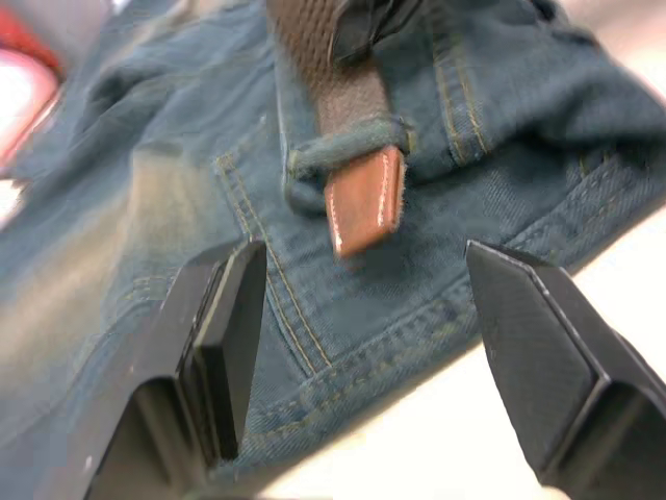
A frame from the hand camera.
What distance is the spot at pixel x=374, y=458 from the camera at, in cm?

Looks like 12.2 centimetres.

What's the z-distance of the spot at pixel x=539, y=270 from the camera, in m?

Maybe 0.080 metres.

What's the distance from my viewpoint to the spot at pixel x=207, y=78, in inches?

The spot at pixel x=207, y=78 sits about 11.1 inches away.

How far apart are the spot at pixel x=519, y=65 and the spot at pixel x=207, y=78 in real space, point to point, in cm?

It's about 21.4 centimetres.

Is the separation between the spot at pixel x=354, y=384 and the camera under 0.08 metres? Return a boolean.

False

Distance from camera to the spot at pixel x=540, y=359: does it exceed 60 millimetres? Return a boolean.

True

